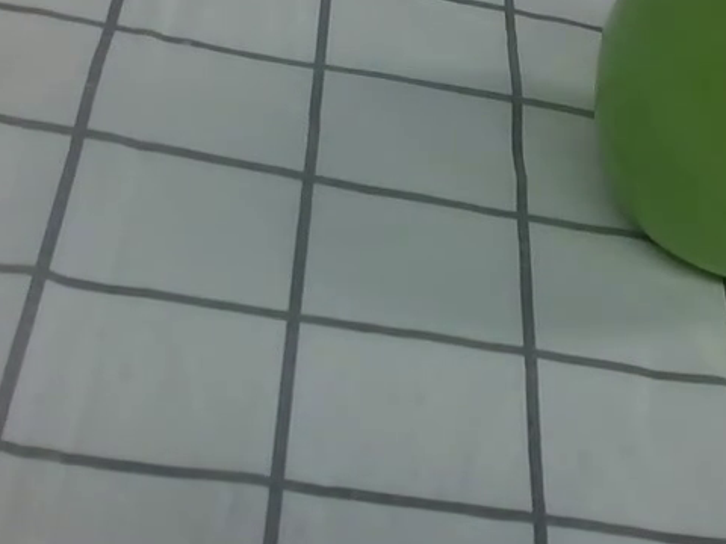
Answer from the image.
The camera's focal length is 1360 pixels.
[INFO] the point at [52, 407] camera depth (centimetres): 23.1
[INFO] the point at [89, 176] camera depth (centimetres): 27.0
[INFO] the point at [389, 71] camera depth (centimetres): 31.2
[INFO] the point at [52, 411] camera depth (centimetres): 23.1
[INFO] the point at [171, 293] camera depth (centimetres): 25.4
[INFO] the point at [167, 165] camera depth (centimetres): 27.6
